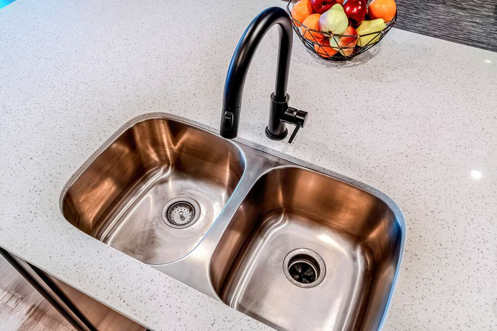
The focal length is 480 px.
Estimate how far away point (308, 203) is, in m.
1.37
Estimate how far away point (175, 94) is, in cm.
141.9
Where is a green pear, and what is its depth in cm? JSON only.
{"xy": [333, 20], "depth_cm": 132.3}
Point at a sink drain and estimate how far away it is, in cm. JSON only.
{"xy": [304, 268], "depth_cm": 133.0}
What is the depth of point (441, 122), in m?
1.35
